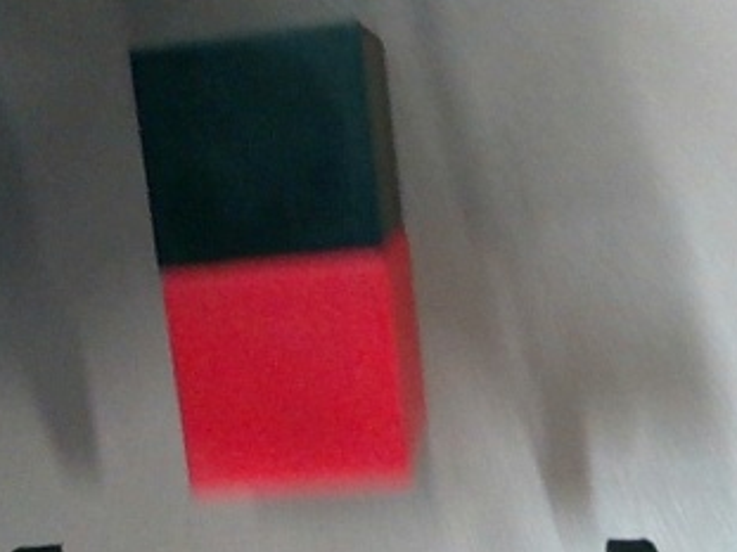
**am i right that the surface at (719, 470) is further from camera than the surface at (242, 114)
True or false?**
true

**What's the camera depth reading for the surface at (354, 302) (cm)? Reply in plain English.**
Roughly 13.0 centimetres.

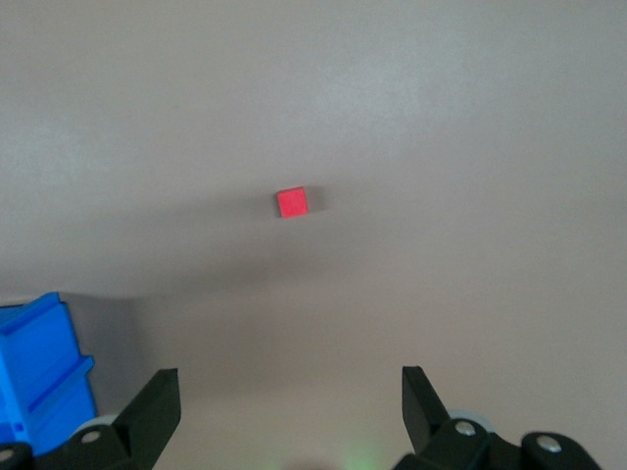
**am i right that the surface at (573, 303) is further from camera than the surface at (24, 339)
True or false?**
true

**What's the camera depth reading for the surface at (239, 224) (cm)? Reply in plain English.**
Roughly 56.0 centimetres.

